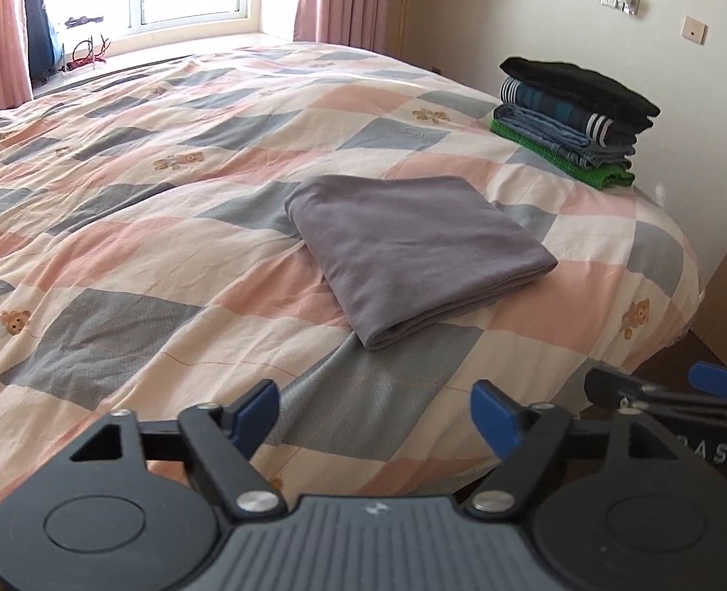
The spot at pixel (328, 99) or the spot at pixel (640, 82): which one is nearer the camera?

Going with the spot at pixel (328, 99).

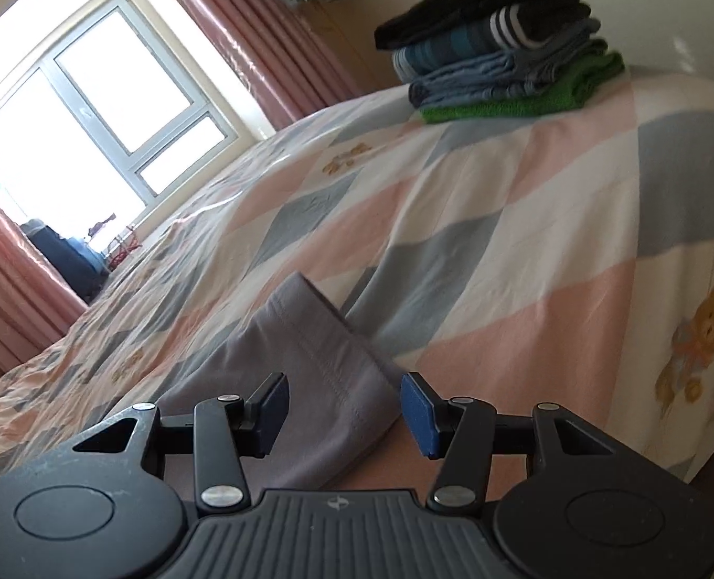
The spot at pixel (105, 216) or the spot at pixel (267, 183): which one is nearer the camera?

Going with the spot at pixel (267, 183).

